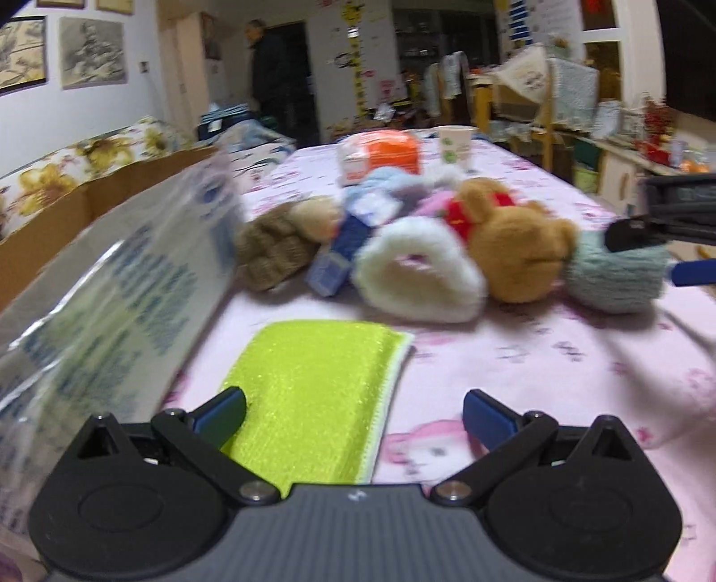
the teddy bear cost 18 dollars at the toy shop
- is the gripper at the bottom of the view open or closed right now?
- it's open
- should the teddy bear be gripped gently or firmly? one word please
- gently
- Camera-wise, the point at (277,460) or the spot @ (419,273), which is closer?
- The point at (277,460)
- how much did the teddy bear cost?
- 18 dollars
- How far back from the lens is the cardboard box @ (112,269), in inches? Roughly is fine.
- 5 inches
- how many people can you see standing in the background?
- just one
